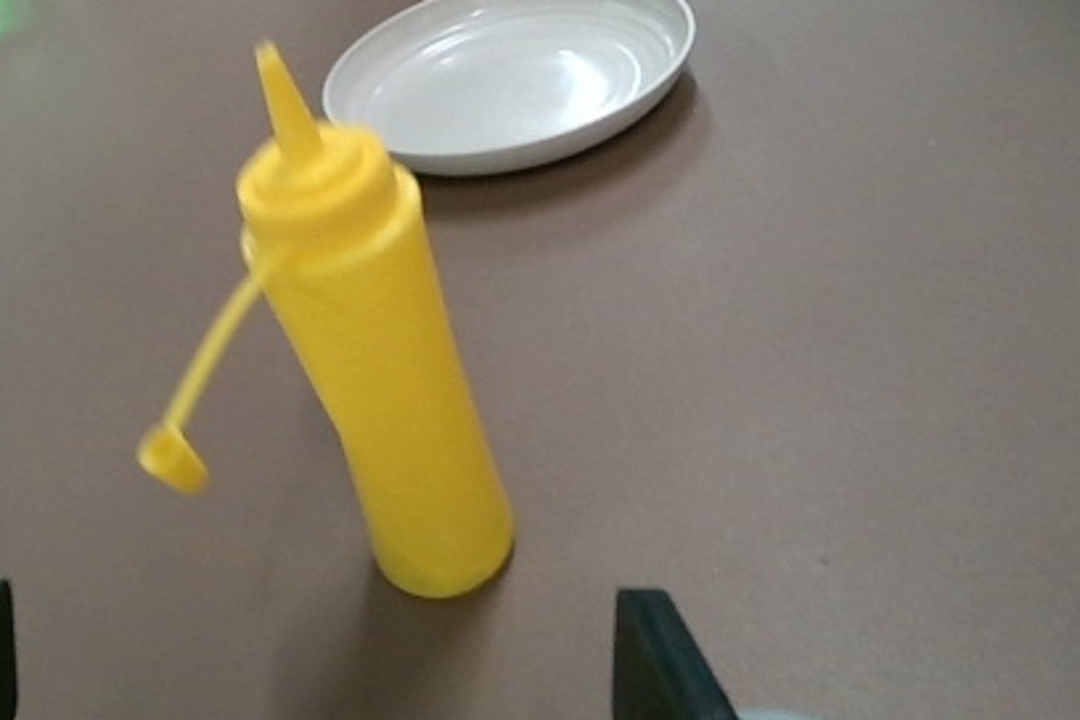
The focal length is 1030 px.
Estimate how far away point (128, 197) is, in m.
0.578
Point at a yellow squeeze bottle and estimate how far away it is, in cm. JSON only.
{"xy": [334, 218], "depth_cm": 24.0}
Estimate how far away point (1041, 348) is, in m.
0.336
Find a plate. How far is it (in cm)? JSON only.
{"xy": [509, 72], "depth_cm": 56.6}
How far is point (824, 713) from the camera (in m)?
0.262
